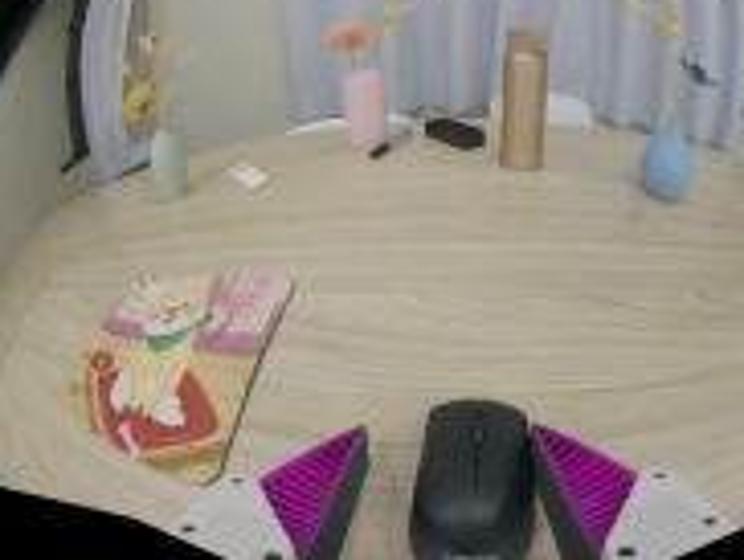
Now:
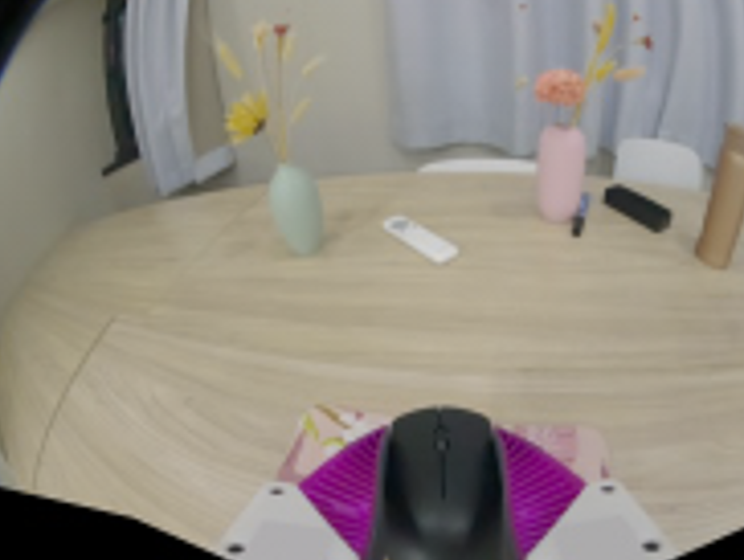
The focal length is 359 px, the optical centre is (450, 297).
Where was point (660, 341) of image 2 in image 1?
[398, 219]
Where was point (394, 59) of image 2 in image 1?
[287, 44]
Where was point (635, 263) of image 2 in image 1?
[419, 171]
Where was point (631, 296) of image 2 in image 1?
[394, 192]
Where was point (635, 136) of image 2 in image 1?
hidden
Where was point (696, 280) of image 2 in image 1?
[484, 179]
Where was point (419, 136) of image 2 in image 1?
[308, 110]
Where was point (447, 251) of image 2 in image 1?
[260, 179]
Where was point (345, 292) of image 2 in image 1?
[184, 216]
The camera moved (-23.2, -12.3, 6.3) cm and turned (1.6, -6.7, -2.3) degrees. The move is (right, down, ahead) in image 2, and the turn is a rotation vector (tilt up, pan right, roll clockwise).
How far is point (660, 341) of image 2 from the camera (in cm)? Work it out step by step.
In image 1: (398, 219)
Lens distortion: too large to triangulate
Depth: about 33.4 cm
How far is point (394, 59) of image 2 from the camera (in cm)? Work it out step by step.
In image 1: (287, 44)
Lens distortion: too large to triangulate
Depth: about 86.0 cm
